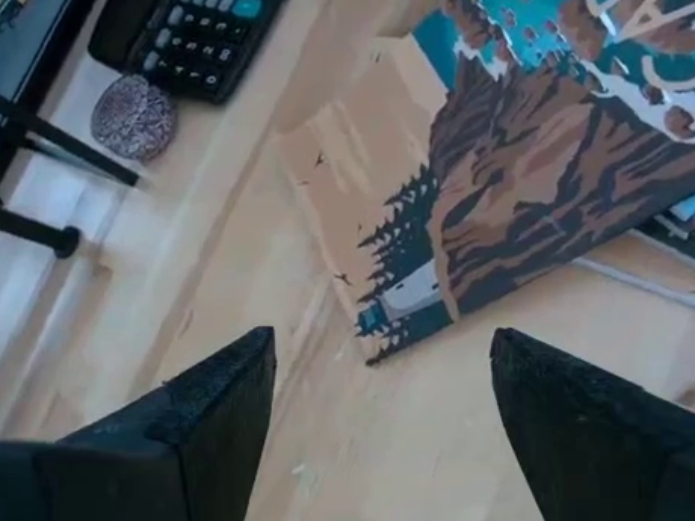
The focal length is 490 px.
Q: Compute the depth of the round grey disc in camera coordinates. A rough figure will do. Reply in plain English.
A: The estimated depth of the round grey disc from the camera is 0.36 meters.
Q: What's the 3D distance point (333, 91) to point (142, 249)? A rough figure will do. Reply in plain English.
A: Point (142, 249) lies at a distance from point (333, 91) of about 0.18 meters.
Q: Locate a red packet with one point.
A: I don't see the red packet anywhere in the frame.
